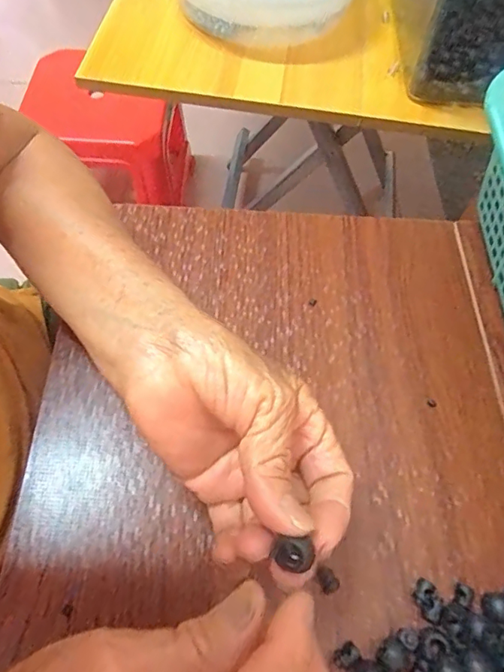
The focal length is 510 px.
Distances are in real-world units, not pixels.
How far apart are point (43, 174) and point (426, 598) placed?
1.040 feet

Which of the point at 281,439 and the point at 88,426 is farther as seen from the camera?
the point at 88,426

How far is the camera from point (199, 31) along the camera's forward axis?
21.33 inches

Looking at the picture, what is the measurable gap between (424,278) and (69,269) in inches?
9.79

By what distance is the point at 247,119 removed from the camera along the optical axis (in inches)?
41.01

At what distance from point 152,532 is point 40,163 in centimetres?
23.0

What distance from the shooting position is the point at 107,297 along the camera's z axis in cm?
24.5

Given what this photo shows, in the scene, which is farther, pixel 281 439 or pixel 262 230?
pixel 262 230

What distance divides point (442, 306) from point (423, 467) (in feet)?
0.378

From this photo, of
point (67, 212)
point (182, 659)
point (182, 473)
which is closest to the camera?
point (182, 659)

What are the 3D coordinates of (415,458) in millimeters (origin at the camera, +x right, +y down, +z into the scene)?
(96, 72, 316)

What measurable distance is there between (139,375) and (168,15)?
48.1 centimetres

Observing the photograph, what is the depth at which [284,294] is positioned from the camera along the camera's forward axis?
360 mm

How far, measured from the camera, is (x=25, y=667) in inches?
6.80

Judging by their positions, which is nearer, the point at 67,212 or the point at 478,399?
the point at 67,212

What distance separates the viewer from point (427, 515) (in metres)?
0.302

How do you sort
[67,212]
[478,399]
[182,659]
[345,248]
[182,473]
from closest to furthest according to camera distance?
1. [182,659]
2. [182,473]
3. [67,212]
4. [478,399]
5. [345,248]

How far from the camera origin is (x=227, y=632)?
0.181 metres

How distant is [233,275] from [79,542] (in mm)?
195

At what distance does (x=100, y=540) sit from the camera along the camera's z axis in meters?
0.287

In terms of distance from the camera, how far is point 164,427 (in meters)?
0.225

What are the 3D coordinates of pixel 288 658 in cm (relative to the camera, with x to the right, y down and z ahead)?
(1.1, 9.8, 16.5)

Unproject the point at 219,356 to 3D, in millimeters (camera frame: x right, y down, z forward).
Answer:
(-14, 8, 221)
